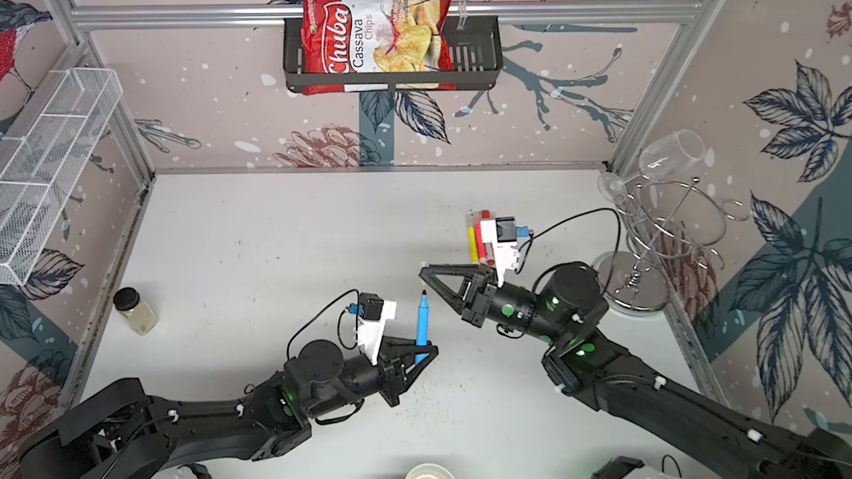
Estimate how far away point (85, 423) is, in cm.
45.6
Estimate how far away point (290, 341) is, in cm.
57.9
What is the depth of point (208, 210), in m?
1.166
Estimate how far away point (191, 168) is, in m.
1.269
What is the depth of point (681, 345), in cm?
95.9
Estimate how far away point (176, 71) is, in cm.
107.1
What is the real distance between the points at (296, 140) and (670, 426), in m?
0.938
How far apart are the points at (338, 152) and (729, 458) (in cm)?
95.9
